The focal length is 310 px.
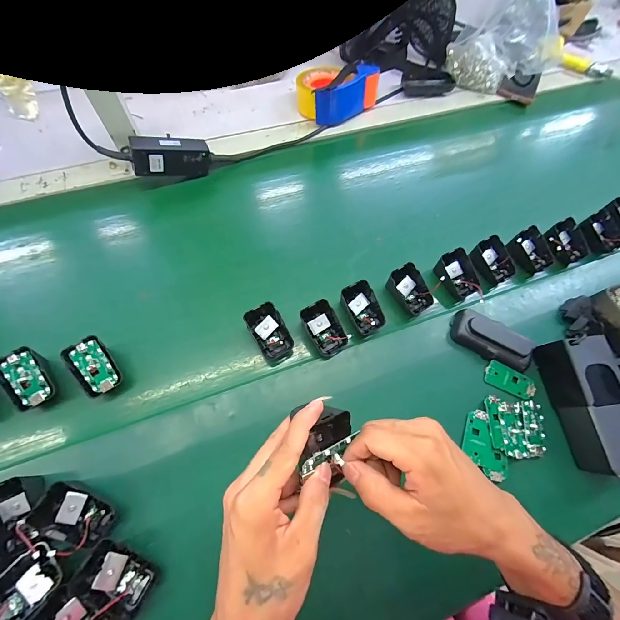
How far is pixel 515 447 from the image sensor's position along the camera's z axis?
1.244ft

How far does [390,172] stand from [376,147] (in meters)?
0.194

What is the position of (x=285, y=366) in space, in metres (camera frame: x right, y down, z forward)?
(-0.032, 0.075, 0.411)

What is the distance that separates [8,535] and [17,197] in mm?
480

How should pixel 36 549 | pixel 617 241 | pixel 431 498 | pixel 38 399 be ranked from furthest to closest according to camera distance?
pixel 617 241 → pixel 38 399 → pixel 36 549 → pixel 431 498

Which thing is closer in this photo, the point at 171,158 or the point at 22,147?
the point at 171,158

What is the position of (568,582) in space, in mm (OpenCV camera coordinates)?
(182, 191, 218)

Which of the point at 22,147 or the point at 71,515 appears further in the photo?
the point at 22,147

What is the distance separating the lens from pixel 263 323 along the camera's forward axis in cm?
41.2

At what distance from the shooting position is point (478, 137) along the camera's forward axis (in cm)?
70.3

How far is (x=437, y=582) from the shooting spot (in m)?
0.329

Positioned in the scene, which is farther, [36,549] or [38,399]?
[38,399]

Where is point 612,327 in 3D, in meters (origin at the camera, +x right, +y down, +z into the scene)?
(0.422, 0.024, 0.434)

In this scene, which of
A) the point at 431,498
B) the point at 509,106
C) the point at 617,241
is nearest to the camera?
the point at 431,498

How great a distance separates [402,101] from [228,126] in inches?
14.49

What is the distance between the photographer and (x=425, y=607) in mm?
325

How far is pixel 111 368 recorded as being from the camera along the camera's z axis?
0.379 meters

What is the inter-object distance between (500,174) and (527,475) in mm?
645

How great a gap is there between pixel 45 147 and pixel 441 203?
792 millimetres

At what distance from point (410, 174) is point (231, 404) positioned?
1.629 ft

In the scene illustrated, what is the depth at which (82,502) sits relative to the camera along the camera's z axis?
0.318m

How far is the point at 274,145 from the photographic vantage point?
0.579 m

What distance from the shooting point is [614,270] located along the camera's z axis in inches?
19.98
